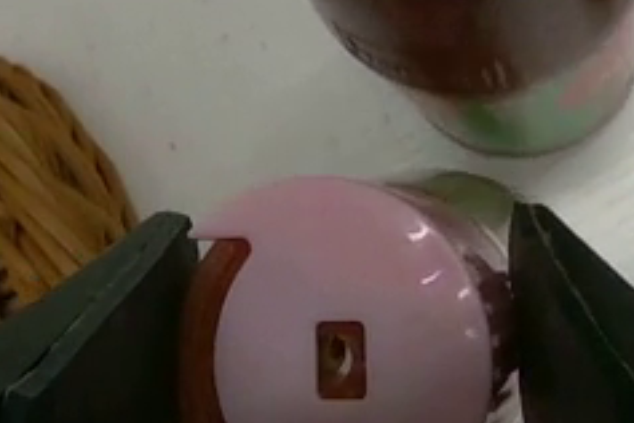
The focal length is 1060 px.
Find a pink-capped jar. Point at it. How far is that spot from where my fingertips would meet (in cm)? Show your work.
Where the fingertips would meet: pixel (351, 234), depth ≈ 14.9 cm
Pink-capped jar: pixel (349, 384), depth ≈ 12.4 cm
Ahead = object depth - fingertip depth = 12.4 - 14.9 = -2.5 cm
Right of the fingertips ≈ 0.0 cm
Down from the fingertips ≈ 1.5 cm
Straight-line distance = sqrt(ahead^2 + right^2 + down^2) = sqrt((-2.5)^2 + 0.0^2 + 1.5^2) = 2.9 cm
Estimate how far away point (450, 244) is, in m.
0.128
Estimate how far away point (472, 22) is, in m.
0.127
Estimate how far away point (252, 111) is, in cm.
25.4
